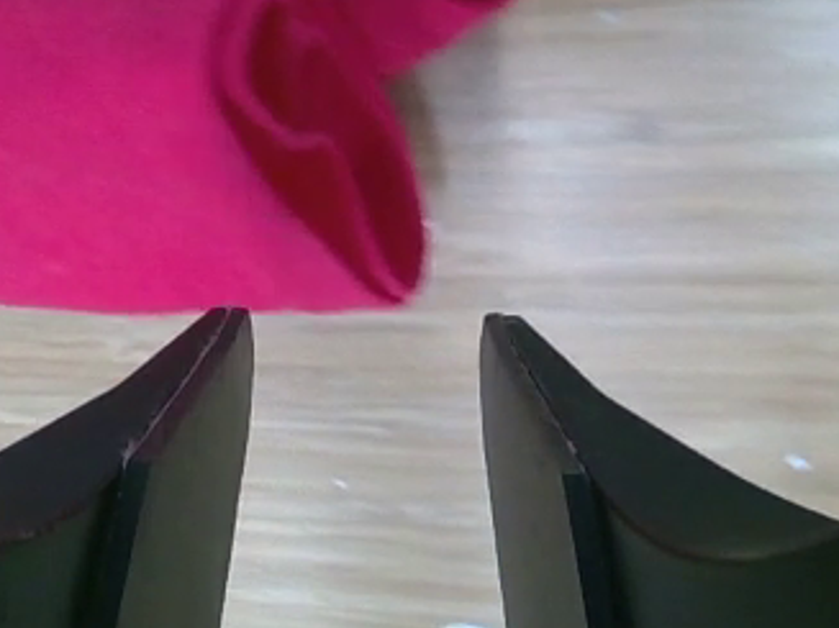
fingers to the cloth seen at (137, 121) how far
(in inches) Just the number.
2

